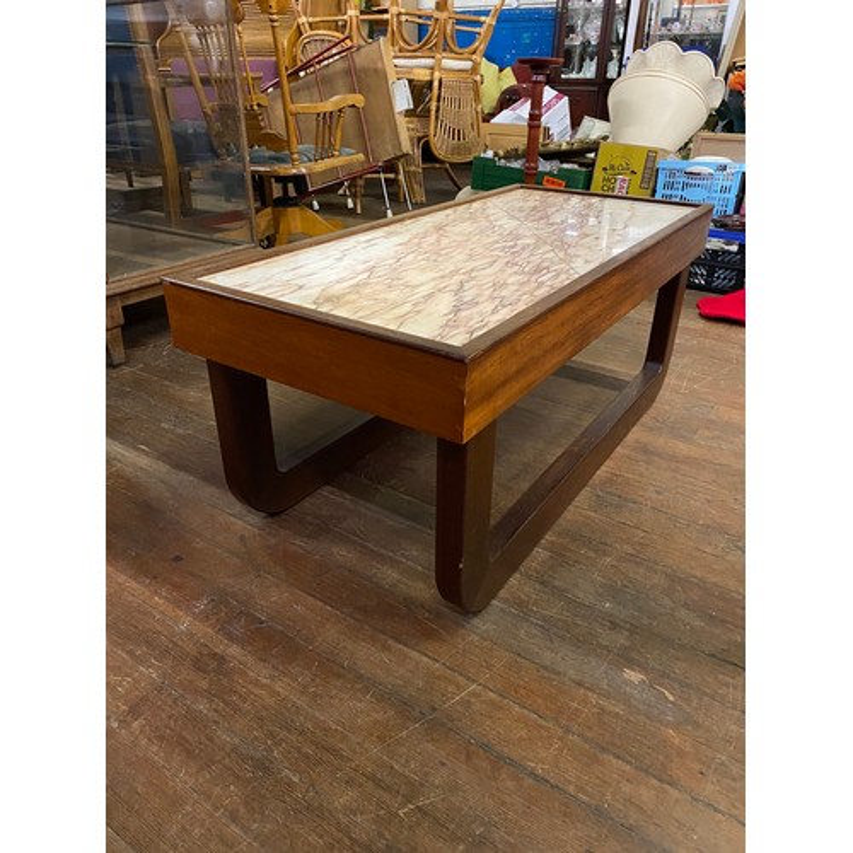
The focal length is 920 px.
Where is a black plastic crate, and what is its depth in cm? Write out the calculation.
Position in the image: (719, 270)
Edge pixels: (688, 282), (744, 260)
Apparent size = √((744 - 688)² + (282 - 260)²) = 60 px
Actual size ≈ 19.9 cm
Distance = focal length · actual size / apparent size = 920 · 19.9 / 60 = 305.1 cm
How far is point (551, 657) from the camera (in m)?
1.618
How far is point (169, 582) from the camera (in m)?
1.743
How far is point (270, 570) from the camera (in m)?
1.770
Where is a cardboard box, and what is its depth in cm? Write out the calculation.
Position in the image: (626, 169)
Edge pixels: (592, 174), (667, 156)
Apparent size = √((667 - 592)² + (174 - 156)²) = 77 px
Actual size ≈ 28.7 cm
Distance = focal length · actual size / apparent size = 920 · 28.7 / 77 = 342.9 cm
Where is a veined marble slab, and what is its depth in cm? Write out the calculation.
Position in the image: (458, 261)
Edge pixels: (202, 278), (690, 214)
Apparent size = √((690 - 202)² + (278 - 214)²) = 492 px
Actual size ≈ 94.5 cm
Distance = focal length · actual size / apparent size = 920 · 94.5 / 492 = 176.7 cm
